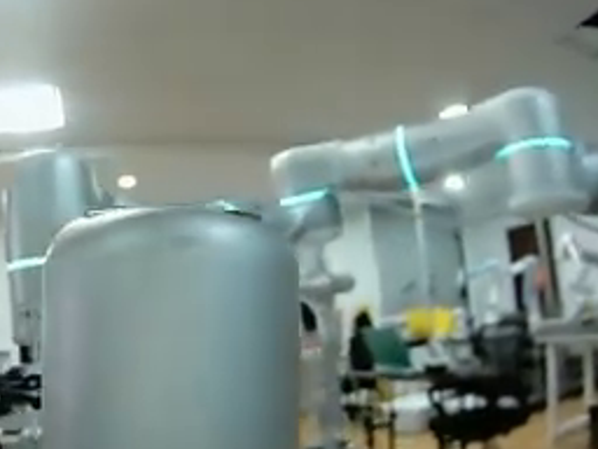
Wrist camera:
Prompt: Measure how much further back the spot at pixel column 356, row 115 is relative to the probe at pixel column 169, row 405. [meters]
Response: Approximately 3.99 m.

Prompt: Estimate the camera's range to the spot at pixel column 515, row 228. [meters]
Response: Approximately 5.52 m.

Prompt: Need to know the nearer one: the spot at pixel column 526, row 405 or the spot at pixel column 342, row 104.
Response: The spot at pixel column 526, row 405.

Prompt: Does the spot at pixel column 589, row 244 fall at a range of less than 9.1 m from the camera? (Y/N)
Response: Y.

Prompt: what is distance of the spot at pixel column 580, row 302 to the camera
[meters]
Response: Approximately 3.33 m.

Prompt: Camera-to-spot at pixel column 323, row 64 range? [meters]
Response: Approximately 3.20 m.

